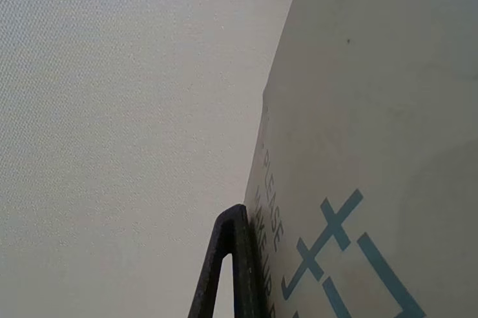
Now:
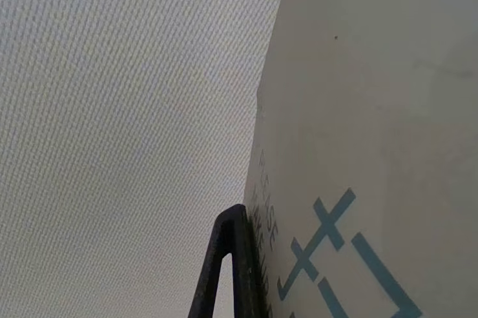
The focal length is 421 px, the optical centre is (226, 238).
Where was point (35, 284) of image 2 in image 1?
[122, 167]
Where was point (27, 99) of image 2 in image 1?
[152, 41]
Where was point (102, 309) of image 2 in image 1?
[154, 202]
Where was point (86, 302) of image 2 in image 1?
[146, 192]
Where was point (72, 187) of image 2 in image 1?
[160, 100]
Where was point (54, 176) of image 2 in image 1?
[153, 90]
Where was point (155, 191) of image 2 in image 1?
[202, 115]
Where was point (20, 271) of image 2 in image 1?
[118, 154]
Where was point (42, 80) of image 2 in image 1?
[161, 32]
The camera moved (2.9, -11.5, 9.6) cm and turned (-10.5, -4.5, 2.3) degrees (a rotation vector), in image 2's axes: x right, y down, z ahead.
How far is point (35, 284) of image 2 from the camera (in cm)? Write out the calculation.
Match in image 1: (122, 167)
Lens distortion: small
Corrected for the turn = (122, 167) rotated by (10.5, 4.5, -2.3) degrees = (148, 90)
Disparity in y = 90 - 284 = -194 px
Pixels from centre = 90 - 238 = -148 px
Depth = (focal length * move down - pixels from centre * move ahead) / disparity = (421 * (-11.5) - (-148) * 9.6) / (-194) = (-4841.5 - (-1420.8)) / (-194) = -3420.7 / (-194) = 17.6 cm
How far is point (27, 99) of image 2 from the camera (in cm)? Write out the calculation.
Match in image 1: (152, 41)
Lens distortion: small
Corrected for the turn = (152, 41) rotated by (10.5, 4.5, -2.3) degrees = (169, -57)
Disparity in y = -57 - 99 = -156 px
Pixels from centre = -57 - 238 = -295 px
Depth = (focal length * move down - pixels from centre * move ahead) / disparity = (421 * (-11.5) - (-295) * 9.6) / (-156) = (-4841.5 - (-2832)) / (-156) = -2009.5 / (-156) = 12.9 cm
